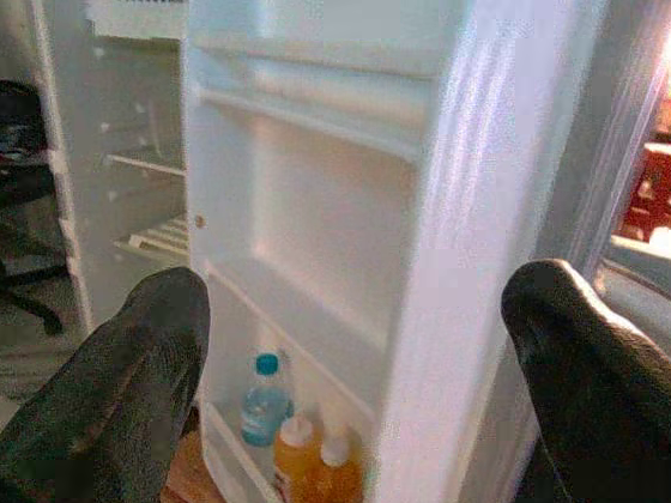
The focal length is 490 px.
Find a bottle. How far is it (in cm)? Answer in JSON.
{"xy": [266, 406], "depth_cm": 59.6}
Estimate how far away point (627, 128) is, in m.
0.234
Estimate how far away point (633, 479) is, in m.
0.065
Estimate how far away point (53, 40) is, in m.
0.737
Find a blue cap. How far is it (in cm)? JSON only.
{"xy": [266, 364], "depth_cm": 57.1}
